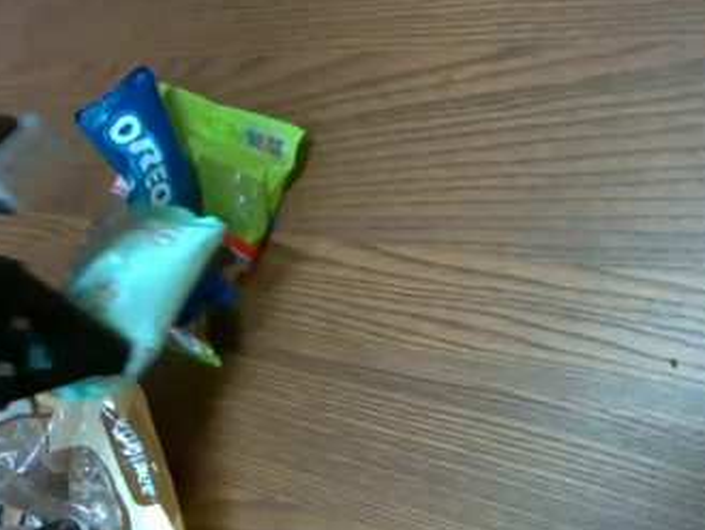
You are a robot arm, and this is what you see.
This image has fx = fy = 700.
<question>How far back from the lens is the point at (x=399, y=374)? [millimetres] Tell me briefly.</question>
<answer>Depth: 399 mm.</answer>
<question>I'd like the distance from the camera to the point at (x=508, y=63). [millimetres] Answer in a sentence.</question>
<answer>It's roughly 396 mm from the lens.</answer>
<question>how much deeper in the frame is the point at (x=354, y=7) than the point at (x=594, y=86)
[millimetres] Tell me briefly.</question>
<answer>Roughly 90 mm.</answer>
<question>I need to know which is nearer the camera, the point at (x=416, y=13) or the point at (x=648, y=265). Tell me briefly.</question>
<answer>The point at (x=648, y=265).</answer>
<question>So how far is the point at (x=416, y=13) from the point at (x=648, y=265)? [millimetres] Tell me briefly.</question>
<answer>About 210 mm, straight-line.</answer>
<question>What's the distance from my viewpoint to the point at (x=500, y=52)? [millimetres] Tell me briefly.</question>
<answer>Approximately 399 mm.</answer>
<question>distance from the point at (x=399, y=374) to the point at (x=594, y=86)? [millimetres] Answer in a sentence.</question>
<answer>The distance is about 192 mm.</answer>
